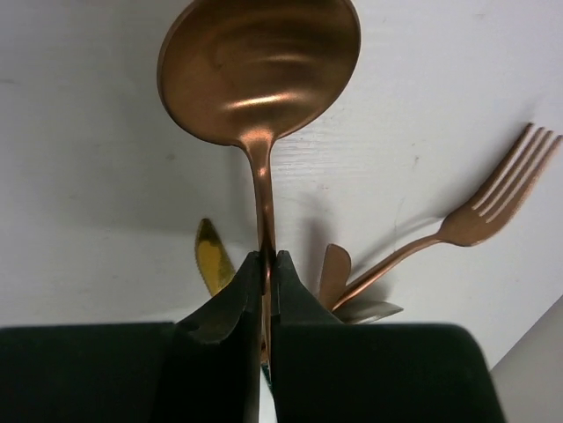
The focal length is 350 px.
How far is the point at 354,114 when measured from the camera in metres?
0.127

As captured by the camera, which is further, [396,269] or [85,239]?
[396,269]

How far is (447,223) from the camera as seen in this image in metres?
0.174

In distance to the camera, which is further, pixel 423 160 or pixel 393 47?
pixel 423 160

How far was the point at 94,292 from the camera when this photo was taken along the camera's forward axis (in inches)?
6.02

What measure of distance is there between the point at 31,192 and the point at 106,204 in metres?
0.023

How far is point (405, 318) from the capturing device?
237 millimetres

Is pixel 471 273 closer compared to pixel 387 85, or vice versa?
pixel 387 85

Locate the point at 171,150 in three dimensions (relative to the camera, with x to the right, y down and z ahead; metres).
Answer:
(-0.038, -0.022, 0.119)

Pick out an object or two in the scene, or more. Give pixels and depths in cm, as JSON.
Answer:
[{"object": "copper fork", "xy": [493, 207], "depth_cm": 16.2}, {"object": "glossy copper spoon", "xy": [259, 62], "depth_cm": 10.2}]

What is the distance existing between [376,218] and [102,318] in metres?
0.139

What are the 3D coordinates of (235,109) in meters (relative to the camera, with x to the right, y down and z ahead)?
(-0.015, -0.032, 0.108)

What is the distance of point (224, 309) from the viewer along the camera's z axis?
85 millimetres

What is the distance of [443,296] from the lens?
0.761 feet

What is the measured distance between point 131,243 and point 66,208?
27mm

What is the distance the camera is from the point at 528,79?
135mm

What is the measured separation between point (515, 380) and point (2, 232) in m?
0.422

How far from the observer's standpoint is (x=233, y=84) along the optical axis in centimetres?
10.4
